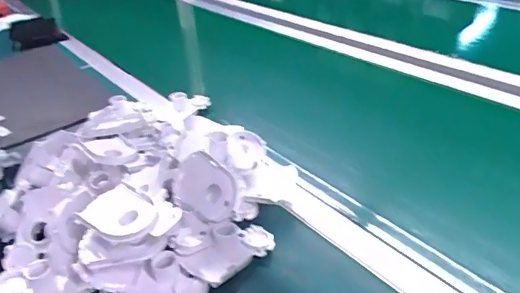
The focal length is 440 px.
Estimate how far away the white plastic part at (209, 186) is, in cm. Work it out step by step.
Edge pixels: (177, 168), (235, 204)
Real size ≈ 8.0 cm
Size in the image = √((235 − 177)² + (204 − 168)²) = 68 px
Depth = focal length × real size ÷ size in the image = 440 × 8.0 ÷ 68 = 51.8 cm
